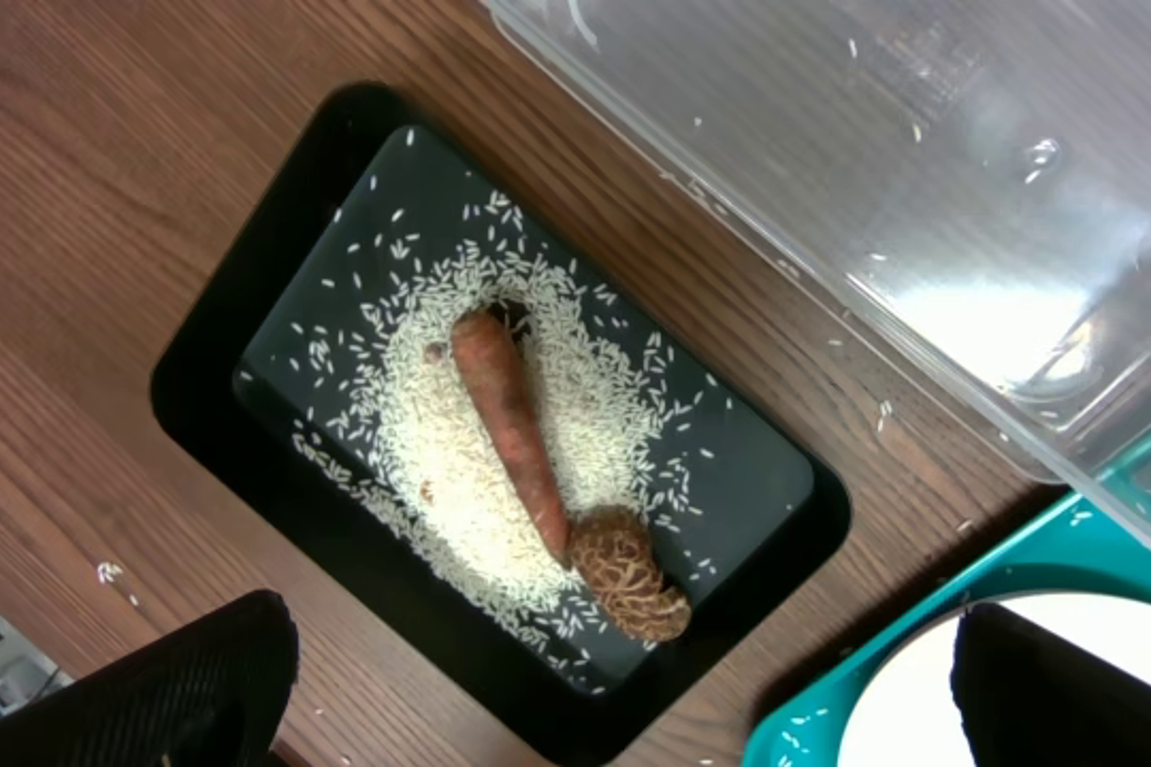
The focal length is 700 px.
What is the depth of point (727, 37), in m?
0.28
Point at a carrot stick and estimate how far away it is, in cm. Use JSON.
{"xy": [480, 339], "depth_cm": 29.6}
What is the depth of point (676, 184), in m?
0.29
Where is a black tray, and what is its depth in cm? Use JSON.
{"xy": [574, 691], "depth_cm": 34.7}
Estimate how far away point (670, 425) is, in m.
0.31
